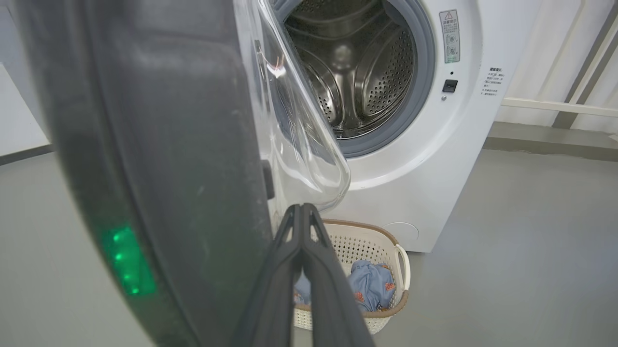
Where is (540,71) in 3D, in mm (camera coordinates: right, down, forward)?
(1127, -482, 1116)

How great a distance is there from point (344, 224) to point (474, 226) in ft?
1.55

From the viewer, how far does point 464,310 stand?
529 mm

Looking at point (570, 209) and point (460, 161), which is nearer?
point (460, 161)

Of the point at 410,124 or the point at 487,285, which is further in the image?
the point at 487,285

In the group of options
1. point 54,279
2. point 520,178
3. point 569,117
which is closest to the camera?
point 54,279

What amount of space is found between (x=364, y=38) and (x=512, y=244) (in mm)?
734

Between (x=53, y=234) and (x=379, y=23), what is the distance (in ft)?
3.71

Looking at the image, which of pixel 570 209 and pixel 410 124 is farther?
pixel 570 209

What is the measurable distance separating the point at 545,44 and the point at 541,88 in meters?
0.21

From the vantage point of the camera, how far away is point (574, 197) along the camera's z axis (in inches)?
34.49

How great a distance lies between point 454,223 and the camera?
0.76 meters

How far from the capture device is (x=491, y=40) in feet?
1.16

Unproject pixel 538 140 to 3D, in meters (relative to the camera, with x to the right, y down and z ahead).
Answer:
(1.151, -0.146, 1.168)

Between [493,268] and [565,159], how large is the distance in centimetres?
96.9

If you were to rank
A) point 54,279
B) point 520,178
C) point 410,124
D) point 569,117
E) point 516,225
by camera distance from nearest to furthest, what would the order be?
1. point 410,124
2. point 54,279
3. point 516,225
4. point 520,178
5. point 569,117

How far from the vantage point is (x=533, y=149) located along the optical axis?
3.882 feet

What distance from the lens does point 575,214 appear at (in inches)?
31.30

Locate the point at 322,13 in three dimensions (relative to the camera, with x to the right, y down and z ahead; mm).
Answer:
(33, -405, 609)

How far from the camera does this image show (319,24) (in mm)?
639

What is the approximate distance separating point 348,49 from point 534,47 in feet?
3.39

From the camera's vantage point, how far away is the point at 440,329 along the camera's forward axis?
49.4 cm

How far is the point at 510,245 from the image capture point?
2.247ft
